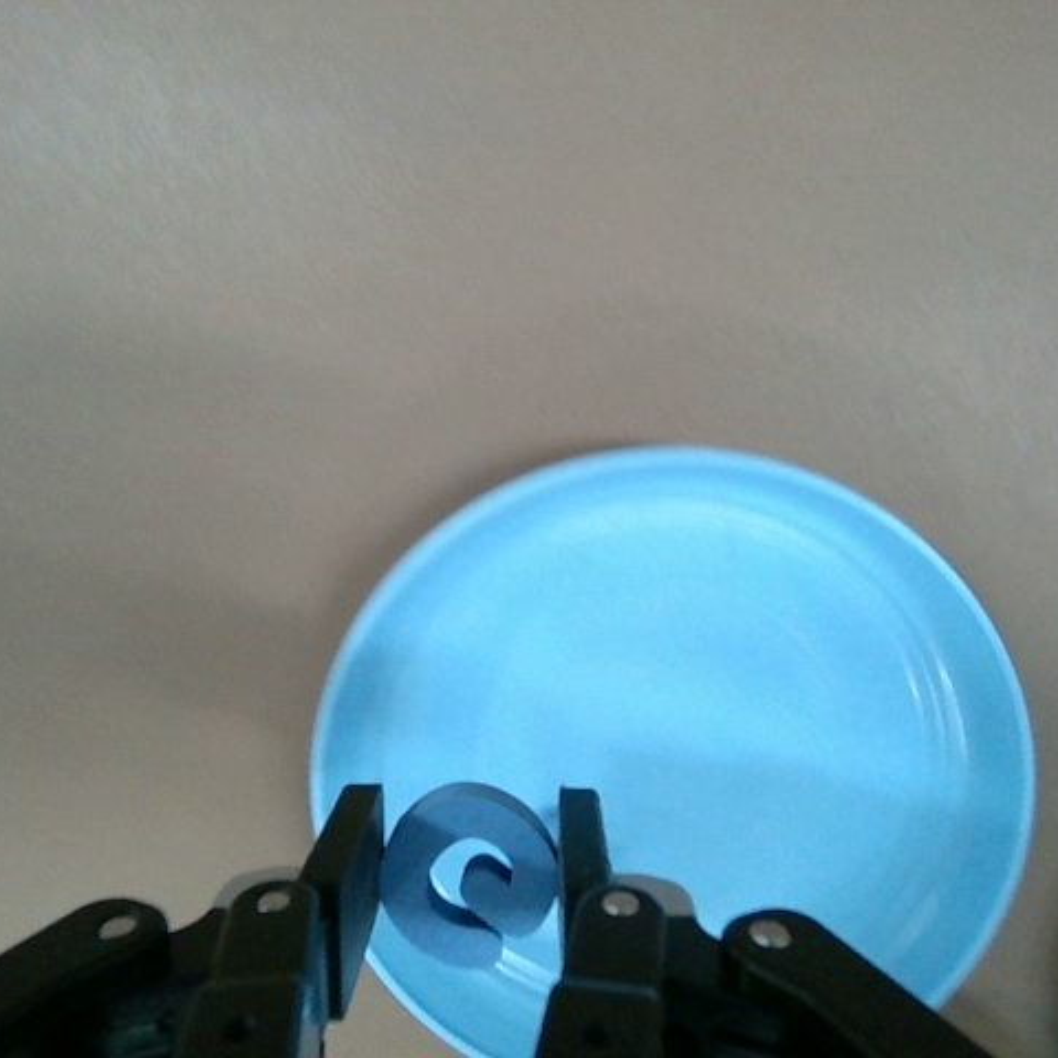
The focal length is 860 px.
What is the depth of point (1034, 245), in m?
0.228
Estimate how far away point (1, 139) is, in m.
0.235
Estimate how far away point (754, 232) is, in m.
0.230
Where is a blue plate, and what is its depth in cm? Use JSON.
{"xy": [708, 638], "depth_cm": 24.6}
